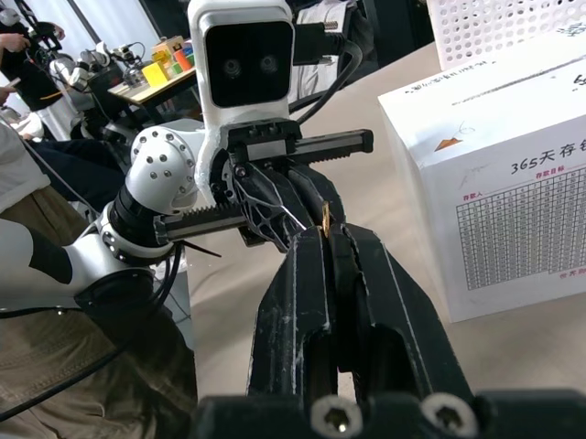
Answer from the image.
Can you tell how far point (424,93) is from the camera, in millimeters? Leave out the unit.
=> 253
please estimate depth for point (526,141)
(Unit: millimeters) Leave out the unit.
=> 180
What depth would a depth sensor at the camera report for point (40,369), in millimeters? Leave out the unit.
=> 627
Say which is nearer to the lens: point (517,290) or point (337,238).
=> point (337,238)
Which of point (326,277) or point (491,80) is the shorter distance from the camera?
=> point (326,277)
